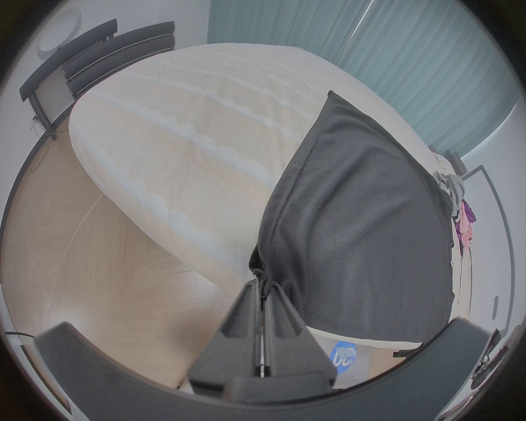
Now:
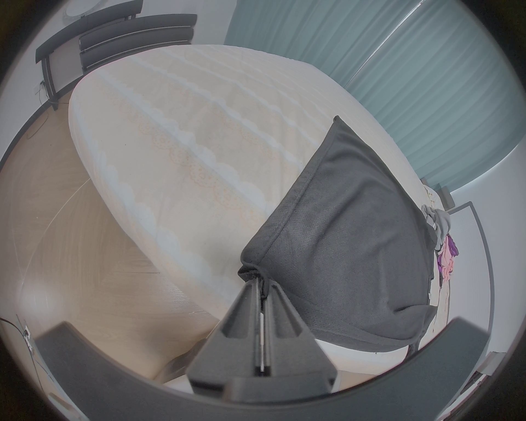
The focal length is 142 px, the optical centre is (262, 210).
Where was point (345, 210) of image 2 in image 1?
[351, 176]
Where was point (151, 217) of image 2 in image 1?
[163, 203]
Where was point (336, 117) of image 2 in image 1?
[330, 92]
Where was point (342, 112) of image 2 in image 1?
[336, 87]
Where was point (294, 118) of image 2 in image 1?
[286, 98]
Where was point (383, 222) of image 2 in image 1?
[393, 187]
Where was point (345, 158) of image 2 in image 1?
[344, 128]
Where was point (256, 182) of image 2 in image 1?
[257, 159]
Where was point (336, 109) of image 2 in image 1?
[328, 85]
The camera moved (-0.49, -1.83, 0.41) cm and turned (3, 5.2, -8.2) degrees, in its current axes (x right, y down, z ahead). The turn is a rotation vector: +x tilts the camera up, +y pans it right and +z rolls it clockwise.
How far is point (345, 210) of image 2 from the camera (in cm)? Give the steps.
Same point in image 1: (351, 176)
Lens distortion: too large to triangulate
Depth by eye ≈ 16.6 cm
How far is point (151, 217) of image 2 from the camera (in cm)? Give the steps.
Same point in image 1: (163, 203)
Lens distortion: too large to triangulate
Depth by eye ≈ 9.3 cm
